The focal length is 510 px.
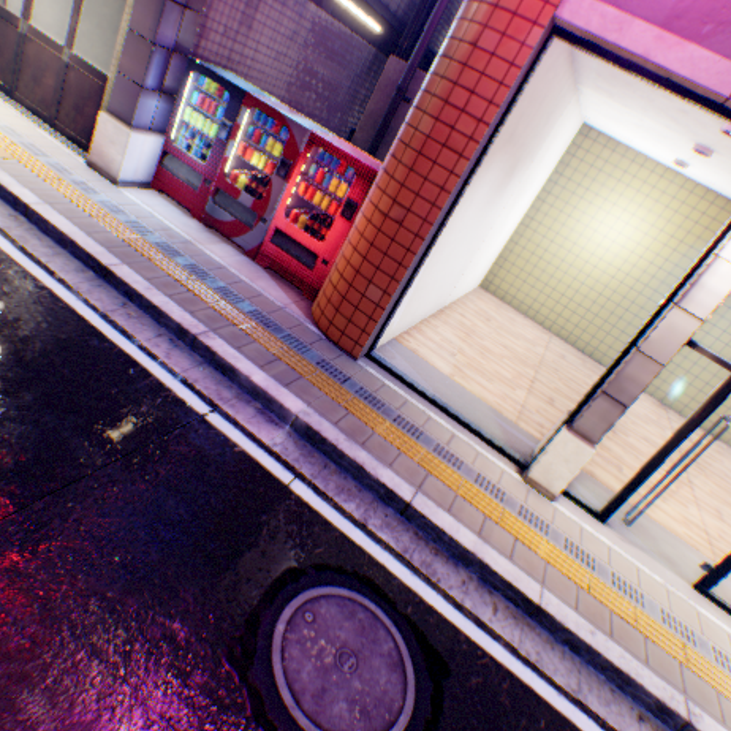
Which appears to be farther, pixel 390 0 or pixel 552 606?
pixel 390 0

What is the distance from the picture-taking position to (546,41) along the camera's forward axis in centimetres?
491

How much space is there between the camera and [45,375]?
4.22 meters

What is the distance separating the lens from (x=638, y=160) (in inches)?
428

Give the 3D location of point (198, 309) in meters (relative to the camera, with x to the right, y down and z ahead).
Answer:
(-1.90, -0.65, 5.75)

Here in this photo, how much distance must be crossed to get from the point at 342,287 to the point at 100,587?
13.8 ft

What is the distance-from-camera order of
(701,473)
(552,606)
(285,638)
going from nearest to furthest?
(285,638) → (552,606) → (701,473)

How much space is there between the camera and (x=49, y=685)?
2666mm

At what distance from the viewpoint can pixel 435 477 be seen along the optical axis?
5.30 meters

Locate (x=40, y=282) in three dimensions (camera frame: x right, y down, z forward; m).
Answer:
(-3.33, -0.86, 5.16)

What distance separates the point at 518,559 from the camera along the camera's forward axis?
16.0ft

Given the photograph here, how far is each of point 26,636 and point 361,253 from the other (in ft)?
15.5

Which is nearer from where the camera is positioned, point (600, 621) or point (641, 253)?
point (600, 621)

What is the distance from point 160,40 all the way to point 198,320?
4116mm

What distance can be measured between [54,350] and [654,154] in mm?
11102

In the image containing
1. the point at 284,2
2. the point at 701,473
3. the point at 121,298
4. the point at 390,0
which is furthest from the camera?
the point at 390,0

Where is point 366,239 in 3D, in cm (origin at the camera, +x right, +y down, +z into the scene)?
(1, -155, 610)

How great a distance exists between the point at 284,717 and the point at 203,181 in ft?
22.4

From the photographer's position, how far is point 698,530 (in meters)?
7.27

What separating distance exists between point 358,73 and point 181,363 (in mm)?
9051

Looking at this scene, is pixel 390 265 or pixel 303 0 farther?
pixel 303 0

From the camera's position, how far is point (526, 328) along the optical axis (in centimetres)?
1185

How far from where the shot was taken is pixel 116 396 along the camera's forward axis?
174 inches
